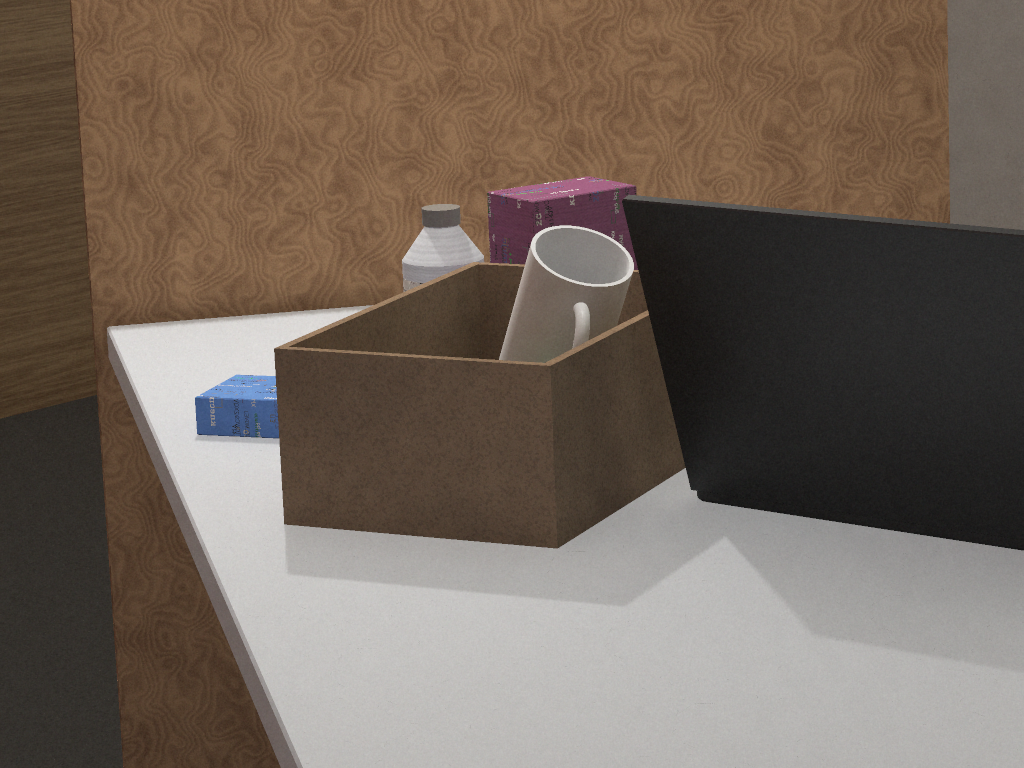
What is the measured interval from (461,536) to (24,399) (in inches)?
176.84

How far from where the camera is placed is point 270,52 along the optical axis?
115.28 inches

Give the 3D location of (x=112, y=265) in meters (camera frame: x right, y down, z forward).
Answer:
(-0.342, -0.101, 2.940)

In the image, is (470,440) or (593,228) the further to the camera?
(593,228)

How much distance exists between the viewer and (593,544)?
7.239 ft

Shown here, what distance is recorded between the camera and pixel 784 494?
2.250m

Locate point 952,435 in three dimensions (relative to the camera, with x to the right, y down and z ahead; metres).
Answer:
(0.274, 0.032, 2.138)

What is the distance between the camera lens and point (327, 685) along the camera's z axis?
6.375 feet

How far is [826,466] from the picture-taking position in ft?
7.267

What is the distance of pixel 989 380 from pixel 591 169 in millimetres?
954

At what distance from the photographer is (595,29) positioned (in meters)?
2.980

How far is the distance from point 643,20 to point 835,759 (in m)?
1.306

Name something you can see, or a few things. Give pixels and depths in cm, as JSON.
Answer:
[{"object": "mug", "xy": [566, 293], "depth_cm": 233.6}]

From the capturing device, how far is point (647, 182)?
3019mm

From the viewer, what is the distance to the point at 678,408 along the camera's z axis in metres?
2.268

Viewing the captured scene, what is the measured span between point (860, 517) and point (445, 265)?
54.5 cm

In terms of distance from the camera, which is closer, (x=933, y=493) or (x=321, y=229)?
(x=933, y=493)

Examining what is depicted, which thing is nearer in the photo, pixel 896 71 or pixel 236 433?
pixel 236 433
